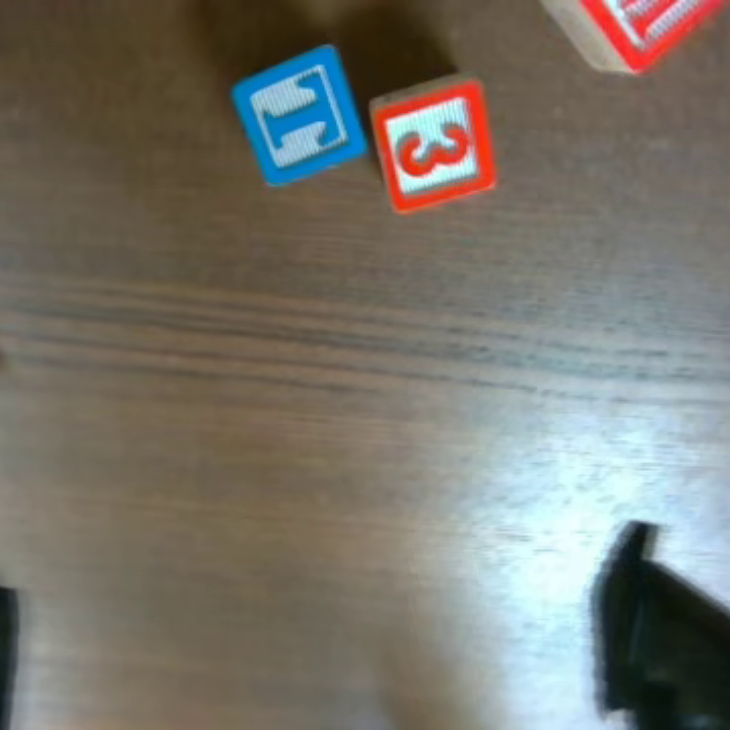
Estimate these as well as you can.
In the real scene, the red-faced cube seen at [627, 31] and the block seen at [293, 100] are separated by 3 inches, point to point.
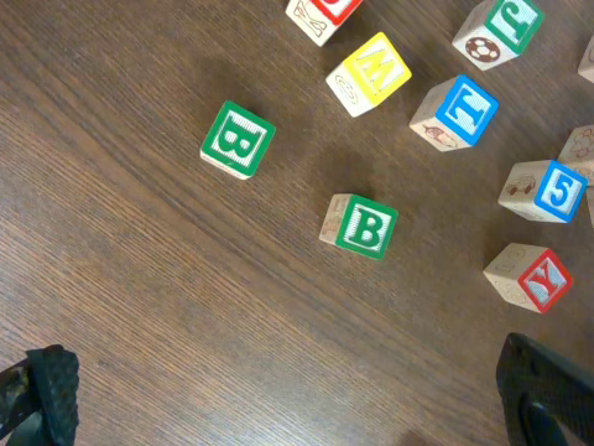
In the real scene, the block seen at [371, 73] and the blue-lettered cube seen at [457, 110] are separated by 2 inches, point to point.
